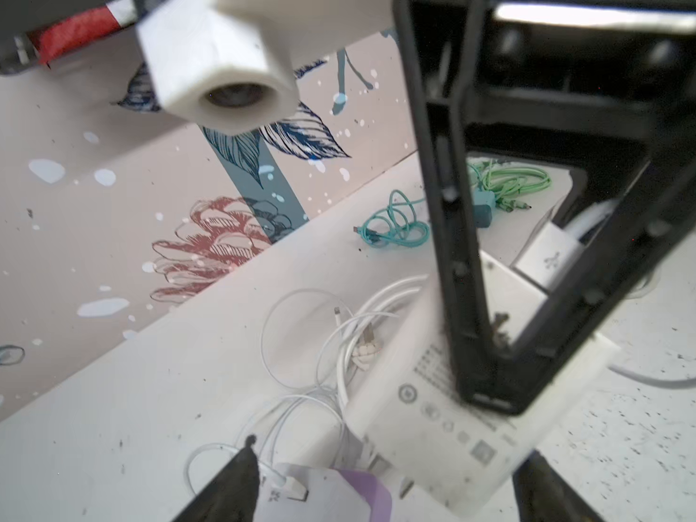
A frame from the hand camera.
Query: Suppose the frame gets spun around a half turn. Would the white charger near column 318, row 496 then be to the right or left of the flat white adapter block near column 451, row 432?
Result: Right
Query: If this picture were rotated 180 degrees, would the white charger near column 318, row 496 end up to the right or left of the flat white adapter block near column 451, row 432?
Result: Right
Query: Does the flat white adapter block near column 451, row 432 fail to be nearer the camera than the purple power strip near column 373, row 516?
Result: No
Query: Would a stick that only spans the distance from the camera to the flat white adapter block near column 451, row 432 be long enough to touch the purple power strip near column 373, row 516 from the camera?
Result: No
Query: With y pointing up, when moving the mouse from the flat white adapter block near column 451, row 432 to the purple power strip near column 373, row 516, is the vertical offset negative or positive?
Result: Negative
